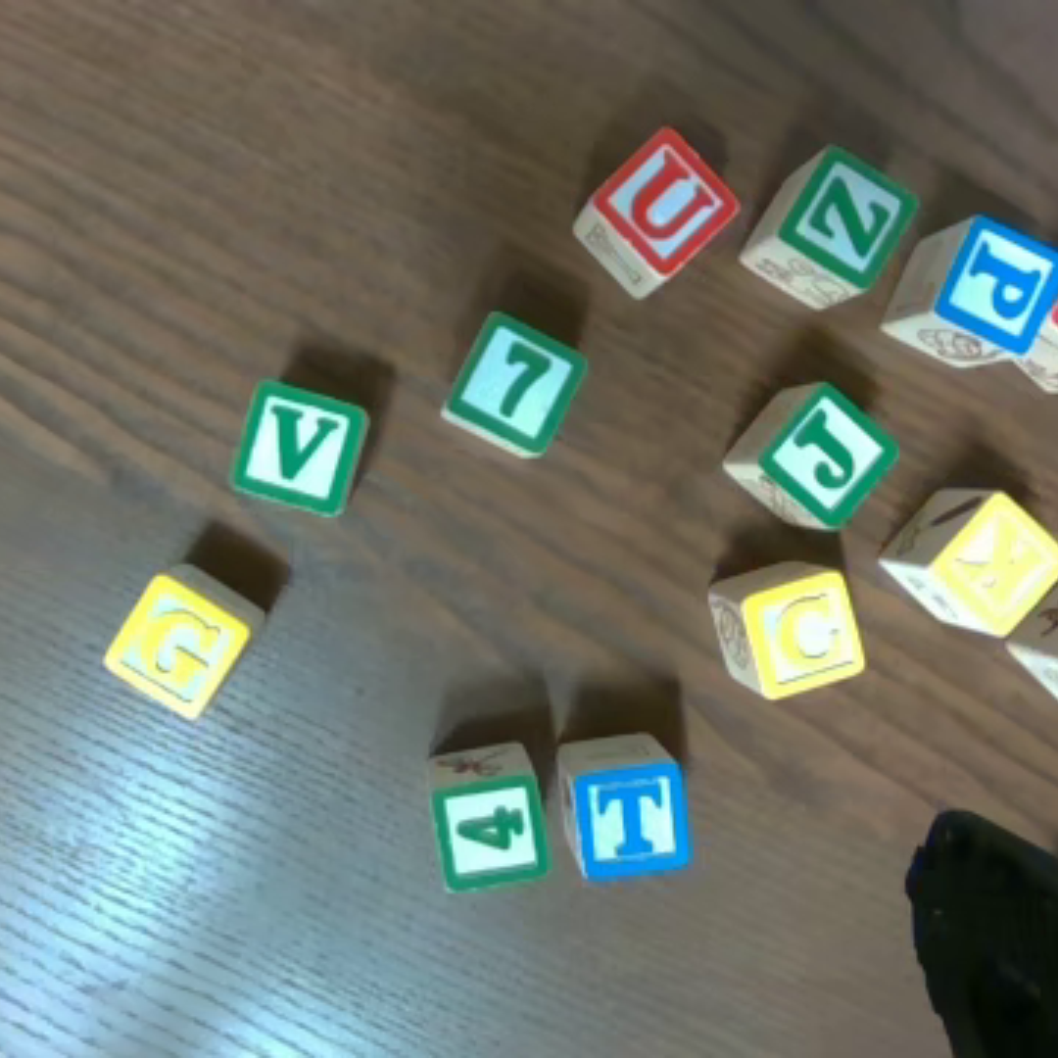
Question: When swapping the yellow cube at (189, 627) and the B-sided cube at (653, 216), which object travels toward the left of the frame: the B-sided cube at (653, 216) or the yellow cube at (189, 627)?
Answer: The B-sided cube.

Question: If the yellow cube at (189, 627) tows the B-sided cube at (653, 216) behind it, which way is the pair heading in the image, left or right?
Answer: Left.

